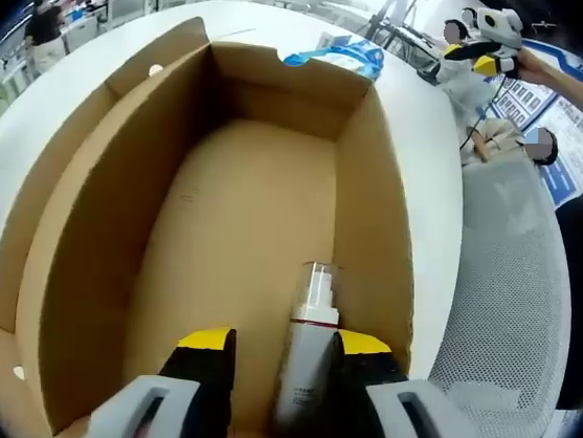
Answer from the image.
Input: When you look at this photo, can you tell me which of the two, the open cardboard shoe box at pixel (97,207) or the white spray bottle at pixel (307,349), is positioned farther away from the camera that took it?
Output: the white spray bottle
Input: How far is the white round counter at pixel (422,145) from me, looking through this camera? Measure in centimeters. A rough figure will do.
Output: 30 centimeters
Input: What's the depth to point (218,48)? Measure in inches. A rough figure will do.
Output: 6 inches
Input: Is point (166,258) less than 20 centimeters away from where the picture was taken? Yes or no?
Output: yes
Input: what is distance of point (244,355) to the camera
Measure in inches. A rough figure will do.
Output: 5 inches
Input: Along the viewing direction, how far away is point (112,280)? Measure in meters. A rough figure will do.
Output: 0.10 meters
